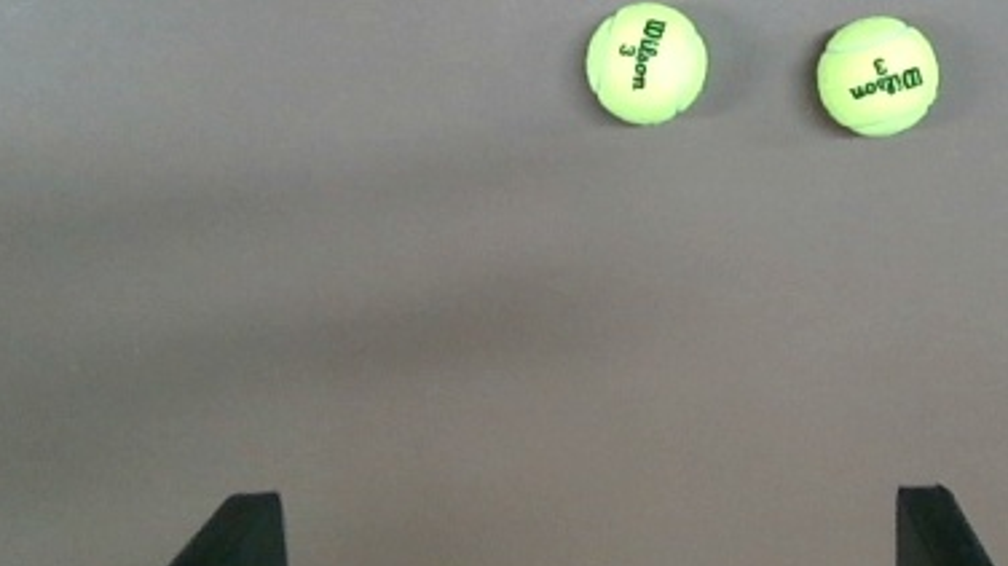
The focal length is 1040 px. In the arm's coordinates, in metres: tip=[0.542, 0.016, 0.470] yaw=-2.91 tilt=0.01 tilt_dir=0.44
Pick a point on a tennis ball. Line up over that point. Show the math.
Tennis ball: pixel (644, 60)
Going straight down, the gripper lands at: (641, 136)
Error right in the image ≈ 0.003 m
Error up in the image ≈ 0.050 m
Image right, in the arm's axes = (cos(yaw), sin(yaw)) = (cos(-2.91), sin(-2.91)) = (-0.973, -0.230)
Image up, in the arm's axes = (-sin(yaw), cos(yaw)) = (0.230, -0.973)
Move = error right × image right + error up × image up = 0.003 × (-0.973, -0.230) + 0.050 × (0.230, -0.973) = (0.009, -0.049) m
Target = tip + move = (0.542, 0.016) + (0.009, -0.049) = (0.551, -0.033) m
Distance to move = √(0.009² + (-0.049)²) = 0.050 m
Lined up before moving (within 0.02 m)? 0.050 ≥ 0.02, so no
